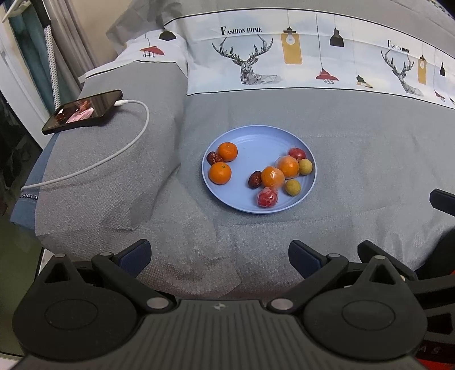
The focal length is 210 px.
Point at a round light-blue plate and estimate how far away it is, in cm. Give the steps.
Pixel: (259, 144)
Edges: (202, 169), (316, 169)
Apparent size = 316 − 202 = 114 px
True size ≈ 19.5 cm
Distance from the camera = focal length × true size ÷ apparent size = 210 × 19.5 ÷ 114 = 35.9 cm
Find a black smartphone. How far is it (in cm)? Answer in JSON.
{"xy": [87, 111], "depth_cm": 26.3}
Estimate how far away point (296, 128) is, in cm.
42.5
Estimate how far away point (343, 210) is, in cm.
30.2
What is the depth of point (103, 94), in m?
0.285
